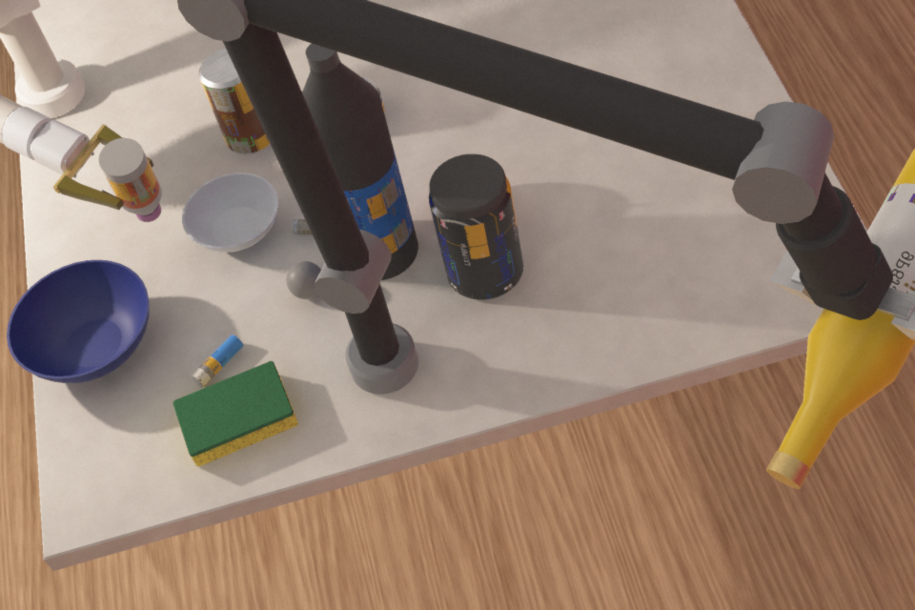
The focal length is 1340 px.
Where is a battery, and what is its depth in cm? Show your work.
Location: (216, 360)
Endpoints: (195, 382), (239, 339)
Apparent size = sqrt((239 - 195)^2 + (382 - 339)^2) = 62 px
Physical size ≈ 6.7 cm
Depth = focal length * physical size / apparent size = 1340 * 6.7 / 62 = 144.8 cm
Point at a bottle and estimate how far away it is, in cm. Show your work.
Location: (132, 178)
Endpoints: (114, 190), (153, 170)
Apparent size = sqrt((153 - 114)^2 + (190 - 170)^2) = 44 px
Physical size ≈ 4.7 cm
Depth = focal length * physical size / apparent size = 1340 * 4.7 / 44 = 143.1 cm
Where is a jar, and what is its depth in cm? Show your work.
Location: (476, 226)
Endpoints: (437, 233), (516, 220)
Apparent size = sqrt((516 - 437)^2 + (233 - 220)^2) = 80 px
Physical size ≈ 8.4 cm
Depth = focal length * physical size / apparent size = 1340 * 8.4 / 80 = 140.7 cm
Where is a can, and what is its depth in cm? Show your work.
Location: (232, 105)
Endpoints: (208, 57), (252, 153)
Apparent size = sqrt((252 - 208)^2 + (153 - 57)^2) = 106 px
Physical size ≈ 12.9 cm
Depth = focal length * physical size / apparent size = 1340 * 12.9 / 106 = 163.1 cm
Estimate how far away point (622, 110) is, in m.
0.924
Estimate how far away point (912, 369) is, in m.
2.379
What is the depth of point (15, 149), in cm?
152.6
